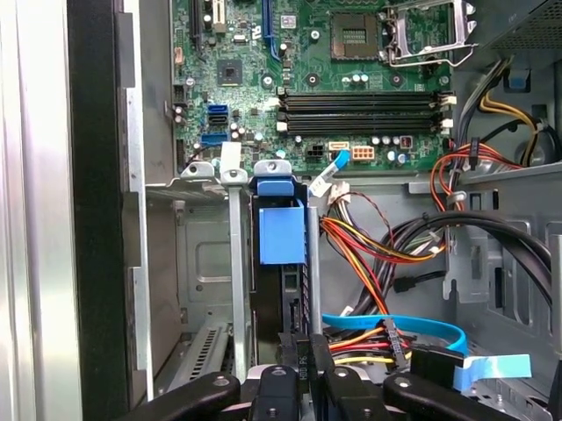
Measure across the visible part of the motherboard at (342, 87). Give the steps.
Physical size ≈ 24.1 cm
Edges: (173, 87), (449, 87)
Size in the image = 449 - 173 = 276 px
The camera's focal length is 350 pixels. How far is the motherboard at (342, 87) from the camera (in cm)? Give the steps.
Depth = focal length · physical size / size in the image = 350 · 24.1 / 276 = 30.6 cm
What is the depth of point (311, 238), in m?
0.17
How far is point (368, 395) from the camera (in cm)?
9.5
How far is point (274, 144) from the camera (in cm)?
30.0
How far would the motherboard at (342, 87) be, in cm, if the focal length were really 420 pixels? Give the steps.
Depth = focal length · physical size / size in the image = 420 · 24.1 / 276 = 36.7 cm
